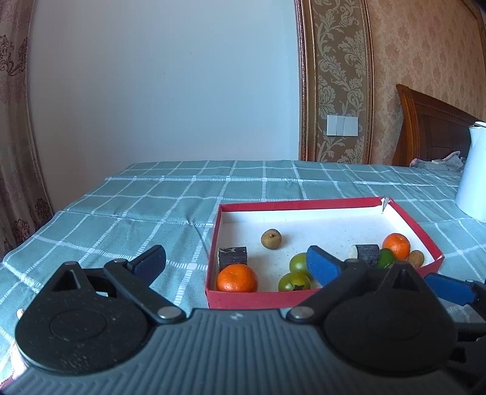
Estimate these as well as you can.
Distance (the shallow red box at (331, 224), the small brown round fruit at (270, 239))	13 cm.
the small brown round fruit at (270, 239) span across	3 cm.
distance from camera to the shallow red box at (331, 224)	36 cm.
